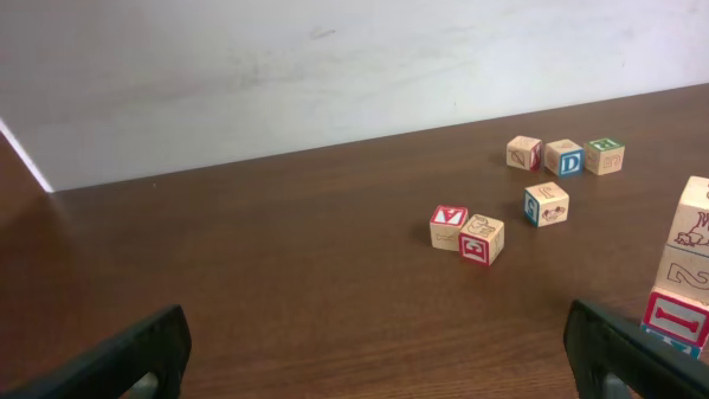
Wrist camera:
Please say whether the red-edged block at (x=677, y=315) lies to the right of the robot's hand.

Yes

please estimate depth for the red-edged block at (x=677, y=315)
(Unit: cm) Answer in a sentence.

Measured from the camera, the red-edged block at (x=677, y=315) is 21.7 cm away.

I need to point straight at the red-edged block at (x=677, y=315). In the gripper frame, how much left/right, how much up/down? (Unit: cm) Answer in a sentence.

To center the red-edged block at (x=677, y=315) on the tool axis, the gripper moves 17.1 cm right and 8.9 cm down.

